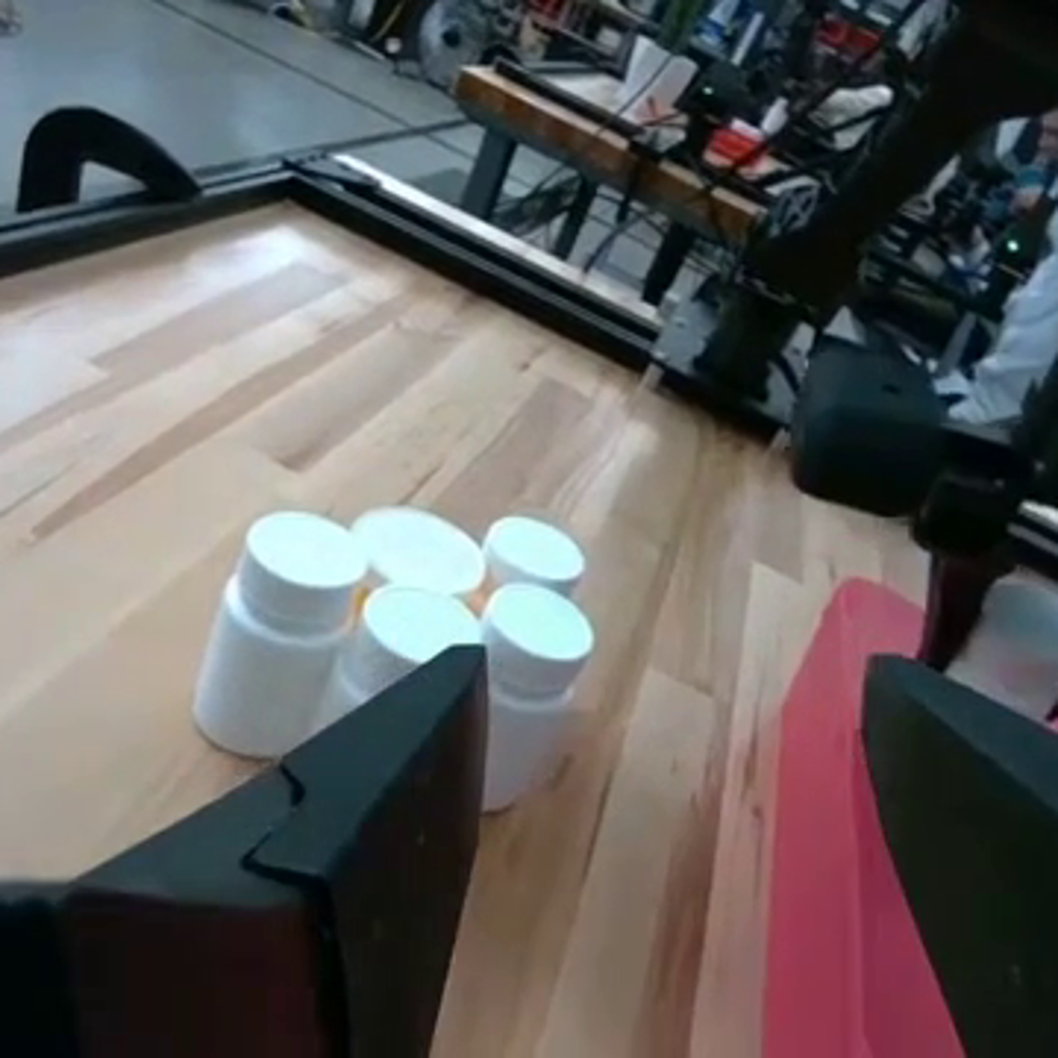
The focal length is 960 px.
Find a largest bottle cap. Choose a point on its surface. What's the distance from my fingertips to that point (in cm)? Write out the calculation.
Where the fingertips would meet: at (691, 703), depth ≈ 11.0 cm
Largest bottle cap: at (298, 568), depth ≈ 27.0 cm
Forward = object depth - fingertip depth = 27.0 - 11.0 = 16.0 cm
Right of the fingertips ≈ -9.6 cm
Down from the fingertips ≈ -1.0 cm
Distance = √(forward² + right² + down²) = √(16.0² + (-9.6)² + (-1.0)²) = 18.7 cm
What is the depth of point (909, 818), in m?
0.093
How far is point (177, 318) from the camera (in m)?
0.506
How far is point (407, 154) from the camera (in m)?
3.665
